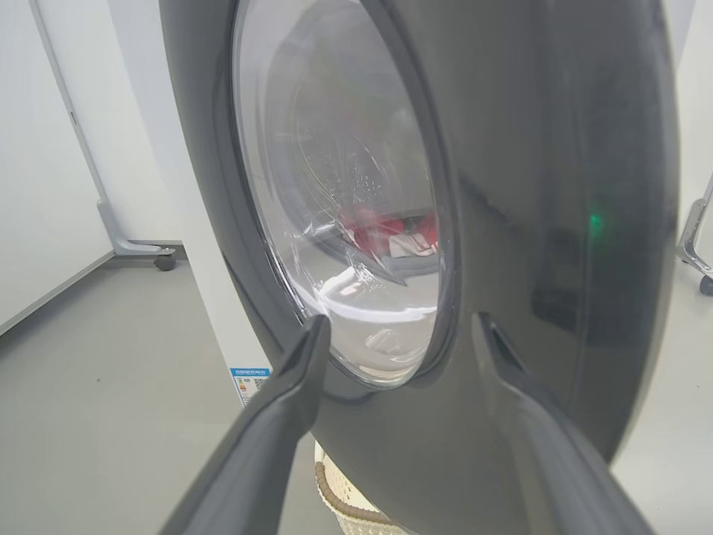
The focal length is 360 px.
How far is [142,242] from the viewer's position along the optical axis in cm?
126.8

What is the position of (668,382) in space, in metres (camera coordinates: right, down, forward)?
(0.622, 0.229, 0.642)

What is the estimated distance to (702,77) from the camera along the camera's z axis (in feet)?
2.570

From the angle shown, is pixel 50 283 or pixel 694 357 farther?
pixel 50 283

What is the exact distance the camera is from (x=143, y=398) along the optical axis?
0.740 m

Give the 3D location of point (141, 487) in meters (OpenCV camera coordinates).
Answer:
(-0.333, 0.341, 0.570)

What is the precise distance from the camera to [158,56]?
39.1cm

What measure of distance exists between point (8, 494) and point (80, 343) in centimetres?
40.1

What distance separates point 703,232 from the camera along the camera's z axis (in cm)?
122.9

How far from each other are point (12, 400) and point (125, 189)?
64.6 cm

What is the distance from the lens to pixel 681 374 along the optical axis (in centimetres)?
65.5

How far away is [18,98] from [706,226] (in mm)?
2217

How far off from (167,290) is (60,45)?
0.671m

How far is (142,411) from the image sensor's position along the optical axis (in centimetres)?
70.9

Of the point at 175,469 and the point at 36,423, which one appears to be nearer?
the point at 175,469

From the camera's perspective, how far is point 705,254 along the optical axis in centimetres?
107.8

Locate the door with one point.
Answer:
(549, 186)
